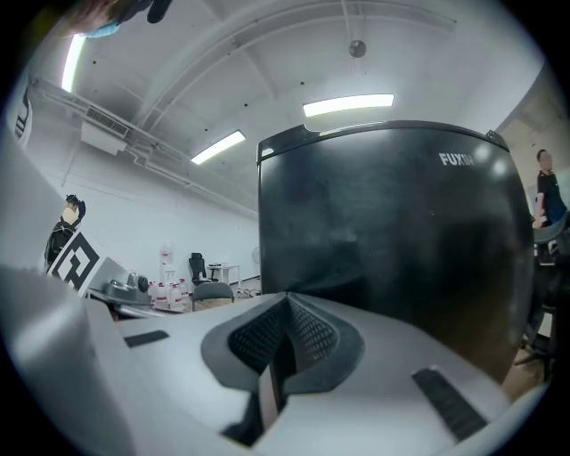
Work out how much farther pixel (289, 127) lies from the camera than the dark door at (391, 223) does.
248 cm
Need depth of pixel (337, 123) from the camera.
244 cm
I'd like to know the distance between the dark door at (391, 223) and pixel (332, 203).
5 cm
